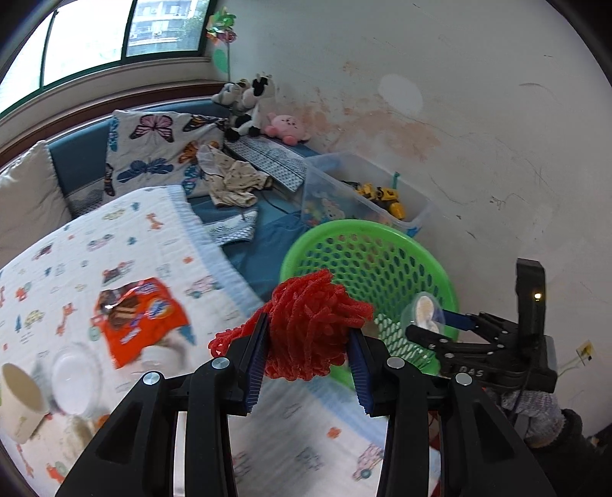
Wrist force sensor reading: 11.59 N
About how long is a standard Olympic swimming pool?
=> A standard Olympic swimming pool is 50 metres long.
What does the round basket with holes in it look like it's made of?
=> It looks like it's made of plastic.
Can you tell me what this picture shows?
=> A black robot gripper has a bunched red object between its fingers above a table with a patterned cloth, with a green basket, a clear bin, soft toys and a second black gripper nearby.
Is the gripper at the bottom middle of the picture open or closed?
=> It is partly open, with its fingers apart and a red object between them.
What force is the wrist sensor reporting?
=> The wrist sensor is reporting 11.59 N.
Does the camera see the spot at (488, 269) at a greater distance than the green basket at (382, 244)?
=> Yep
